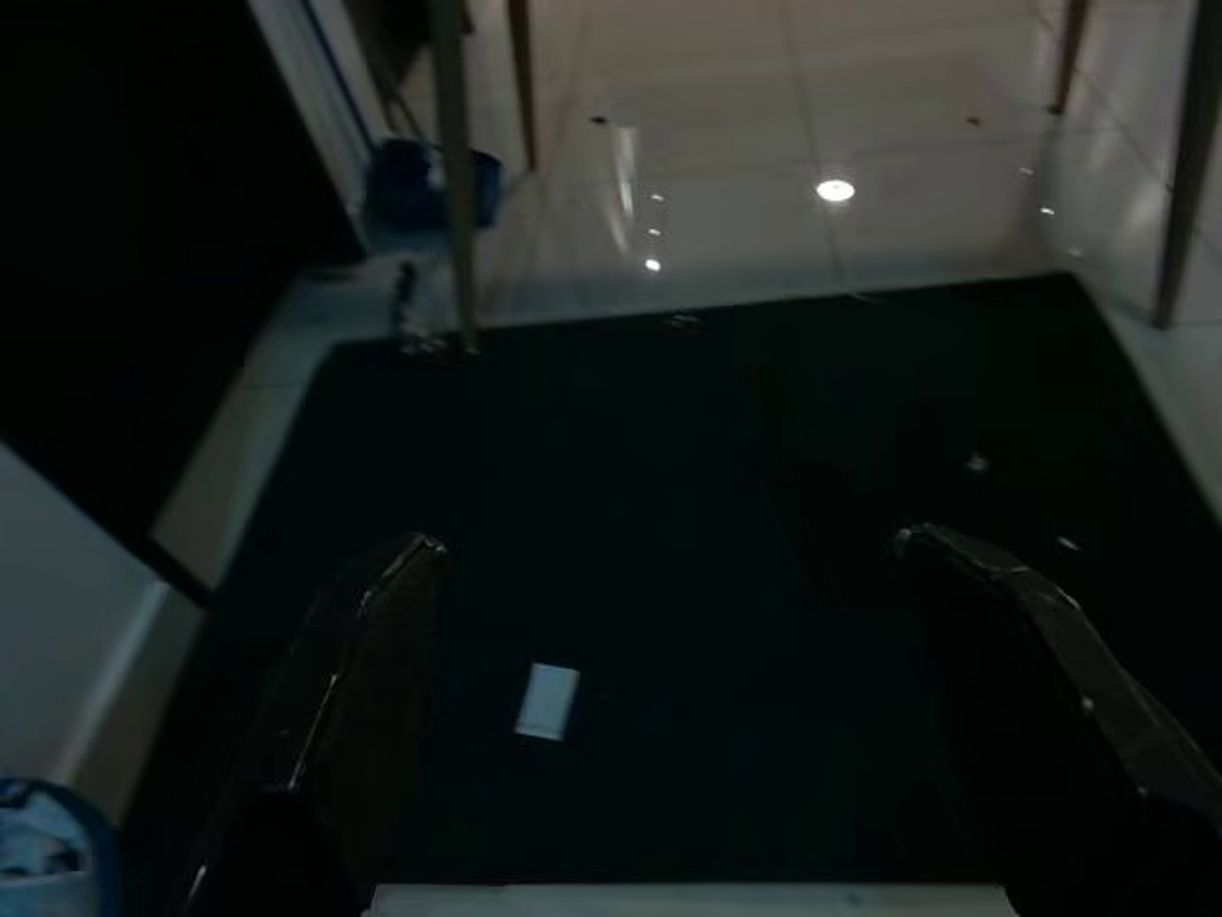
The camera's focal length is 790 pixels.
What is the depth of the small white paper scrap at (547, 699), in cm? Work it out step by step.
Actual size ≈ 7.8 cm
Edge pixels: (538, 736), (556, 668)
Size in the image = √((556 − 538)² + (736 − 668)²) = 70 px
Distance = focal length × actual size ÷ size in the image = 790 × 7.8 ÷ 70 = 88.0 cm
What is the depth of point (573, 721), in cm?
88.2
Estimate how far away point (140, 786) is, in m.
0.930
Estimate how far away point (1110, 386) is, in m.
1.048
